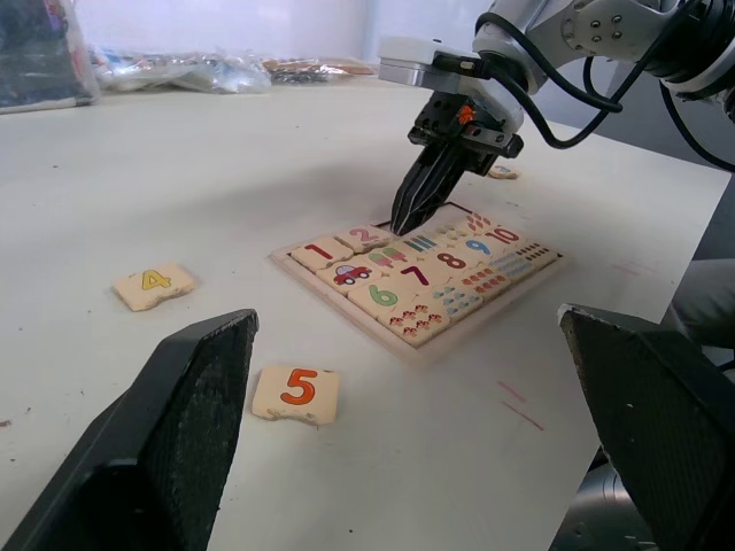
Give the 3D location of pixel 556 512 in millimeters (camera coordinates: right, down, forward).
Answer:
(72, 92, 173)

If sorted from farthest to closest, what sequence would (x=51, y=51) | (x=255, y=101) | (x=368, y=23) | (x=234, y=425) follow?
(x=368, y=23) > (x=255, y=101) > (x=51, y=51) > (x=234, y=425)

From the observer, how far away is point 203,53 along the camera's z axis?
0.658 m

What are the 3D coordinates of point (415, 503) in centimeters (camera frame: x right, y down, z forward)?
(1.7, 8.6, 16.8)

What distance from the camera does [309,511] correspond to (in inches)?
6.28

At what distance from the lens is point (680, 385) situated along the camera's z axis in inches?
2.59

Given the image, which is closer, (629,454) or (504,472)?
(629,454)

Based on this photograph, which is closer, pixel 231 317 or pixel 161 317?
pixel 231 317

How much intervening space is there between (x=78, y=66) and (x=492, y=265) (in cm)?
49.7

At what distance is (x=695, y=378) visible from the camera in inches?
2.60

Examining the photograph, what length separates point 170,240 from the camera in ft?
0.978

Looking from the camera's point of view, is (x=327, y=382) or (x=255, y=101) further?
(x=255, y=101)

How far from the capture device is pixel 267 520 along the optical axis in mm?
155

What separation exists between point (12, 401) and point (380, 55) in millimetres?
259

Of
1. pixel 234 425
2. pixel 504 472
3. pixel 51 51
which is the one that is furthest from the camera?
pixel 51 51

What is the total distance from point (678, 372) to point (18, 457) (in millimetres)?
201

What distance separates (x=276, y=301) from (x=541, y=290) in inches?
7.07

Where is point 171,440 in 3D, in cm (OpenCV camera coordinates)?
(-2.6, 2.2, 6.0)

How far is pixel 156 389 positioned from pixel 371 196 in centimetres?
35.5

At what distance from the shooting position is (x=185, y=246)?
0.295 m

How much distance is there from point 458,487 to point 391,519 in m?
0.031

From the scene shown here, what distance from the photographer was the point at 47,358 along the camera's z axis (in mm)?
199

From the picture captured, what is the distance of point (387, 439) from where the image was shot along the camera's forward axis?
0.191m
